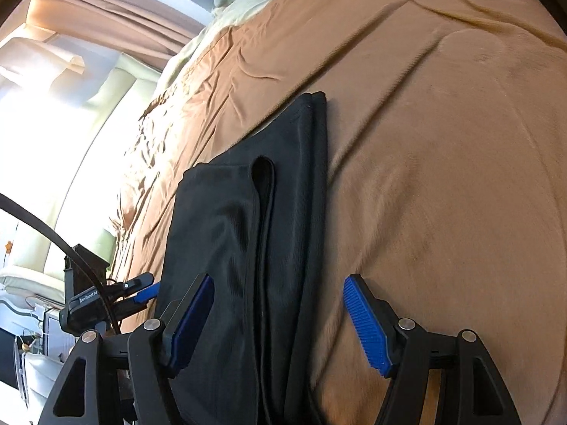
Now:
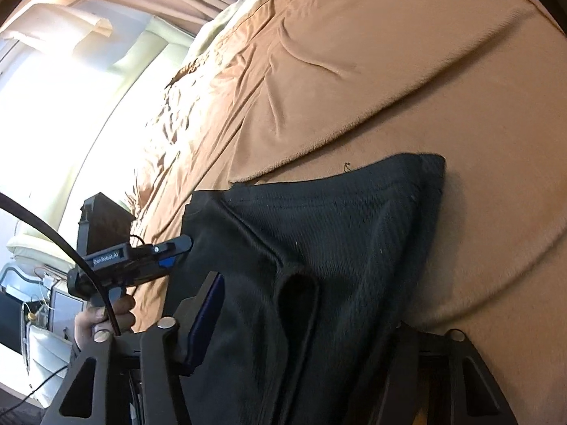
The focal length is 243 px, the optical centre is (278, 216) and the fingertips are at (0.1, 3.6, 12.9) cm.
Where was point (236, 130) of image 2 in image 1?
[211, 135]
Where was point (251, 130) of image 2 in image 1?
[222, 129]
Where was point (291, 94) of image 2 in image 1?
[249, 99]
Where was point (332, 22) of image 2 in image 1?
[277, 46]
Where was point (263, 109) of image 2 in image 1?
[230, 114]
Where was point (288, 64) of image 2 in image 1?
[246, 81]
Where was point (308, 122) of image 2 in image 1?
[261, 109]
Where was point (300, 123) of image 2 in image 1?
[256, 112]
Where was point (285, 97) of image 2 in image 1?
[245, 102]
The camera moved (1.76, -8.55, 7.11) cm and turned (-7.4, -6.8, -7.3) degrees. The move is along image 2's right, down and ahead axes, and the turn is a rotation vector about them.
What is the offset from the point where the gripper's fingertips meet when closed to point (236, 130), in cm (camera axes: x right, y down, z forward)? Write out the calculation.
In image 1: (211, 135)
Lens distortion: too large to triangulate
Depth ≈ 27.7 cm
Right of the camera ≈ -5.1 cm
Down from the camera ≈ -10.4 cm
Offset = (right, down, depth) − fingertips = (-5.1, -10.4, 27.7) − (0.1, 3.6, 12.9) = (-5.2, -14.0, 14.8) cm
Between the fingers? no
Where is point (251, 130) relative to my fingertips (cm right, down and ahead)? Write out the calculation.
In image 1: (222, 129)
Lens distortion: too large to triangulate
Depth ≈ 23.7 cm
Right of the camera ≈ -2.9 cm
Down from the camera ≈ -8.8 cm
Offset = (right, down, depth) − fingertips = (-2.9, -8.8, 23.7) − (0.1, 3.6, 12.9) = (-3.0, -12.4, 10.8) cm
Between the fingers? no
